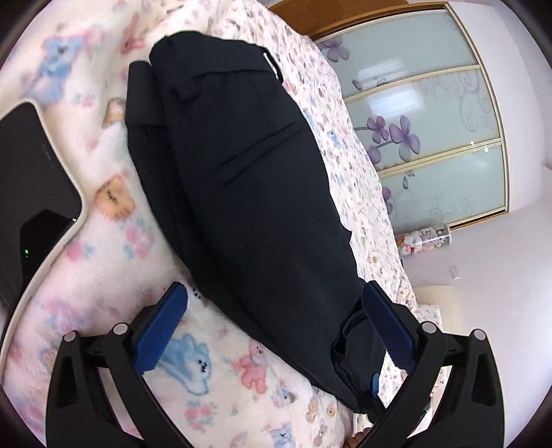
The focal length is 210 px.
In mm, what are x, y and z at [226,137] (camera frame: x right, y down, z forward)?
(-31, -56, 125)

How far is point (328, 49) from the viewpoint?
153.7 centimetres

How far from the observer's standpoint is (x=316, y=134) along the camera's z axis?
16.18 inches

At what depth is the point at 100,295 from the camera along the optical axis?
0.065 m

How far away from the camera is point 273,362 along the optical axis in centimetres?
14.5

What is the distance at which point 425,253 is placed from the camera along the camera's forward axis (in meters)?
1.899

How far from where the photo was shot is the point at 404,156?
1.813 m

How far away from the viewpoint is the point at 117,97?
8.5 cm

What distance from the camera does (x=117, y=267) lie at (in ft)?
0.247

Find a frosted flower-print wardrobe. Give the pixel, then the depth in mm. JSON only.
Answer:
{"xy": [428, 114], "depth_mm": 1471}

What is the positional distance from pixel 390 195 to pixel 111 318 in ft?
8.038

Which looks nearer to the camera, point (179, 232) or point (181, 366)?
point (181, 366)

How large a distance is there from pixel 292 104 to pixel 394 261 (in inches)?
48.91

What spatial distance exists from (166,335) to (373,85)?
2302 mm

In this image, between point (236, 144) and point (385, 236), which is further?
point (385, 236)

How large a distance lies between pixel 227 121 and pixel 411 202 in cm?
244.5

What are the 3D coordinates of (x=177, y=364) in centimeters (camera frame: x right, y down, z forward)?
(-5.0, 7.1, 8.3)

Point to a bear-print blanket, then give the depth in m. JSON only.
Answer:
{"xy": [114, 262], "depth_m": 0.075}

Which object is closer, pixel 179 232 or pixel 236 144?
pixel 179 232
